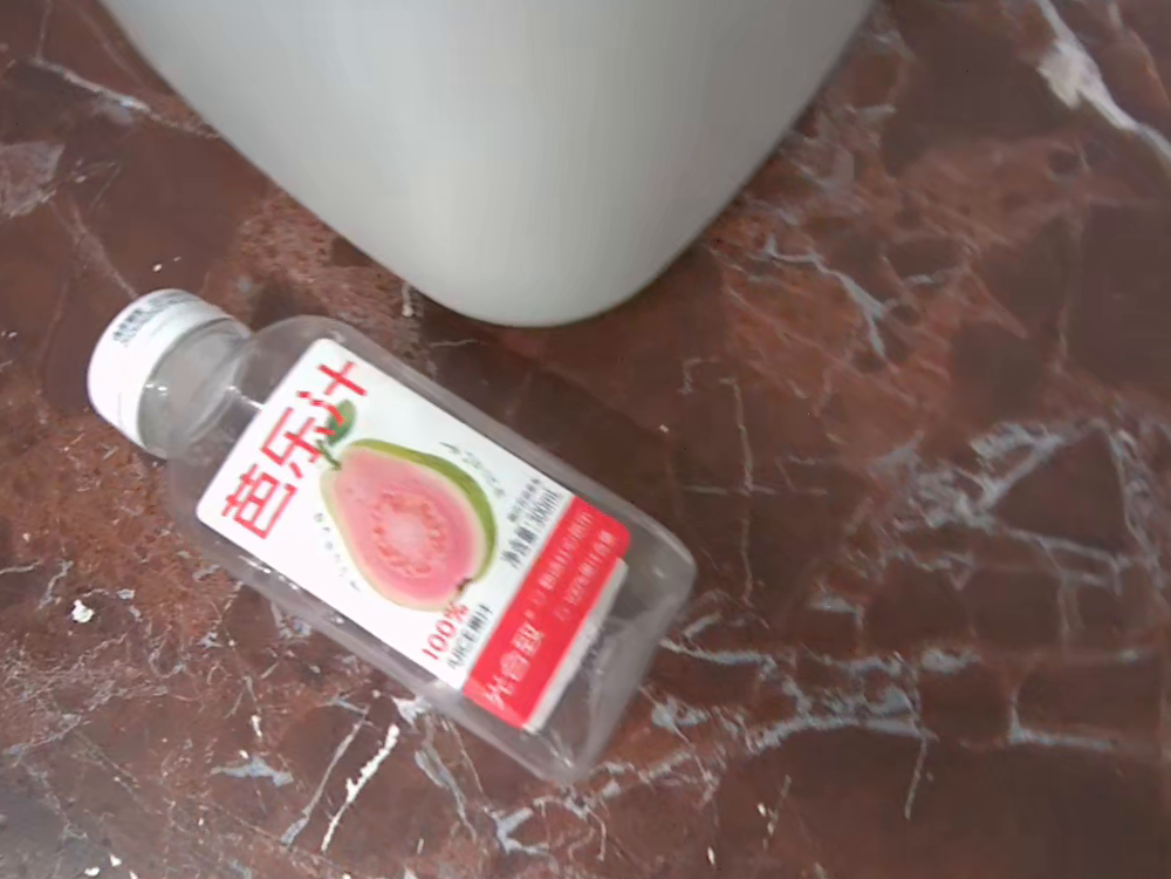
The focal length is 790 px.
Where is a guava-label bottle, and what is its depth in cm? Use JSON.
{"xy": [349, 485], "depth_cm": 18.8}
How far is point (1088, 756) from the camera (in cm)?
23.3
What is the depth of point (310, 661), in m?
0.225
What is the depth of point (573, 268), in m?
0.206
